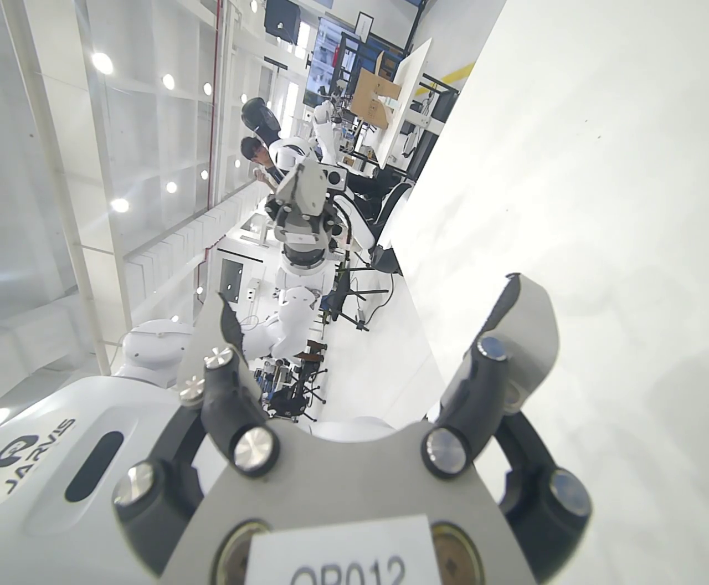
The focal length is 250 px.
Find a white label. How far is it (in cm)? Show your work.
Position in the image: (392, 551)
Opposite edges: (250, 550), (433, 550)
Apparent span = 433 - 250 = 183 px
Physical span ~ 3.2 cm
Distance = focal length * physical span / apparent span = 250 * 3.2 / 183 = 4.4 cm
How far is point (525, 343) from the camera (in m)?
0.07
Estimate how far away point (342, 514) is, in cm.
4.8
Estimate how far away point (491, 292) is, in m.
0.27
